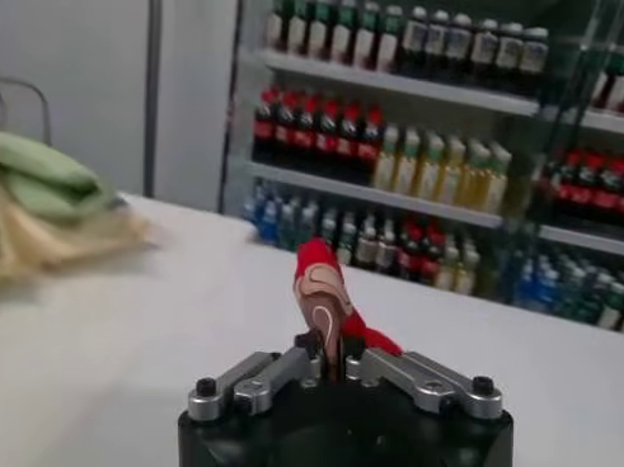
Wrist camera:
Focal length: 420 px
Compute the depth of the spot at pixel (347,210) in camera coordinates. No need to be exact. Approx. 165 cm.
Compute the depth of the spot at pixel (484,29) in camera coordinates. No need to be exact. Approx. 125 cm.
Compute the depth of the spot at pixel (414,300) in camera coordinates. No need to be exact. Approx. 61 cm.
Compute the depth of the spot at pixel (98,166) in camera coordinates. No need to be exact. Approx. 226 cm.
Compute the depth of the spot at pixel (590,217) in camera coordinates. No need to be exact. Approx. 135 cm.
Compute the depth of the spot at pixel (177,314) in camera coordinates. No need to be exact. Approx. 48 cm.
